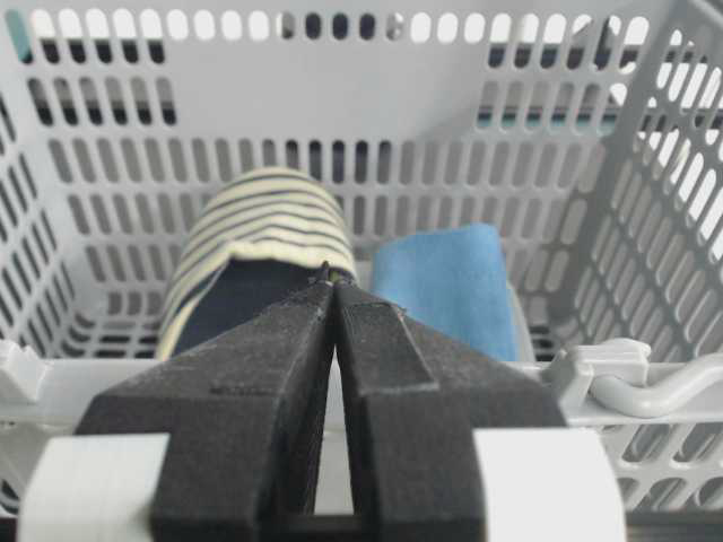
- Which sits further from the lens, pixel column 705, row 272 or pixel column 404, row 278?
= pixel column 404, row 278
- Depth reading at the cloth located at column 446, row 288? Use mm. Digits only.
= 410
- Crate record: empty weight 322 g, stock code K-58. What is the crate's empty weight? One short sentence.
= The crate's empty weight is 322 g.
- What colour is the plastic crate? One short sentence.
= The plastic crate is light grey.
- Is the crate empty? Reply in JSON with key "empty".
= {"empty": false}
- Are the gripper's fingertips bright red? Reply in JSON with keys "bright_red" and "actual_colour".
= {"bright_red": false, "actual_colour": "black"}
